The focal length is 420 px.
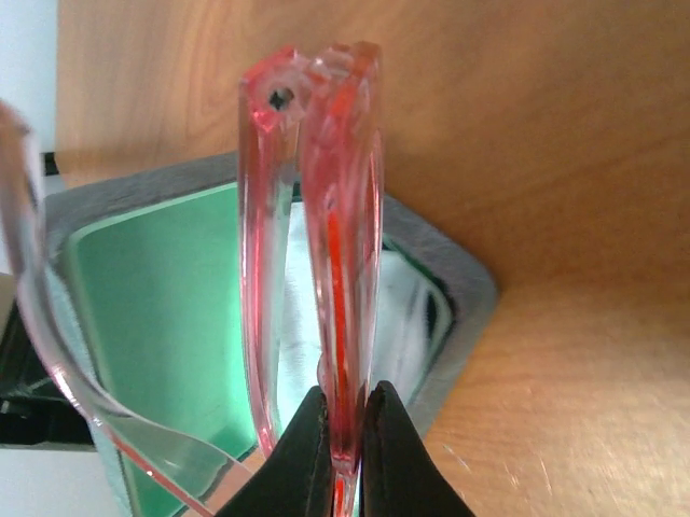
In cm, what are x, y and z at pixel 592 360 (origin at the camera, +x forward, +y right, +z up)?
(8.9, 5.3, -2.2)

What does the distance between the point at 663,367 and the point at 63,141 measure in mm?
645

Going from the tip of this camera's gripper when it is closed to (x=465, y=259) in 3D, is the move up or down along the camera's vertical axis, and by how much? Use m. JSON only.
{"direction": "up", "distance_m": 0.032}

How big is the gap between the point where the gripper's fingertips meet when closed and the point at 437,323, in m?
0.03

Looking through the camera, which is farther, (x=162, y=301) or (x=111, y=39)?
(x=111, y=39)

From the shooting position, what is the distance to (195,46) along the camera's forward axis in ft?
0.61

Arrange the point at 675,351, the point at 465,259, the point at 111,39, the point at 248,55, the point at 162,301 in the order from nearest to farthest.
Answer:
the point at 675,351 < the point at 465,259 < the point at 162,301 < the point at 248,55 < the point at 111,39

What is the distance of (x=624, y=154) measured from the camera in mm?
74

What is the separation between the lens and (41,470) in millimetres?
604

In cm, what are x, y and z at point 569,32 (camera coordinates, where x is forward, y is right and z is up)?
(7.6, 4.1, 4.1)

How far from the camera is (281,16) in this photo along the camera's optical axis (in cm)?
13.6

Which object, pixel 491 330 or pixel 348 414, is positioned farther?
pixel 491 330

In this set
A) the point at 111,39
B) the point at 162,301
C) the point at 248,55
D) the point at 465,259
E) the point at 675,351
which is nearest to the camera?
the point at 675,351

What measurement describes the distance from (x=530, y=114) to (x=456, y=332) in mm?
54

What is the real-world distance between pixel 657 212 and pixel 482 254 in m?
0.04

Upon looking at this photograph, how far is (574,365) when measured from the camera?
9.3 centimetres

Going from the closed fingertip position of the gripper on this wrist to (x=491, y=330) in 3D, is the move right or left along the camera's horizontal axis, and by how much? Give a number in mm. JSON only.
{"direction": "right", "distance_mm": 36}

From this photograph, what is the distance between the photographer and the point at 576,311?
0.291 feet

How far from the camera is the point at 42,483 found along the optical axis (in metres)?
0.60

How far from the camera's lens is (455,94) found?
3.80 inches

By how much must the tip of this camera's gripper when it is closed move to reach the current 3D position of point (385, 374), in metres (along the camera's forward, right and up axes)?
(0.030, 0.011, -0.002)

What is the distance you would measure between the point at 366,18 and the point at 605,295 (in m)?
0.09

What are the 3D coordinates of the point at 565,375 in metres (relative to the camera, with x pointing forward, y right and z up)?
(0.095, 0.050, -0.027)

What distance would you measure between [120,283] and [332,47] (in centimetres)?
9.0

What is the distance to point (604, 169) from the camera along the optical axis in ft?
0.25

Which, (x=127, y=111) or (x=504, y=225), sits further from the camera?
(x=127, y=111)
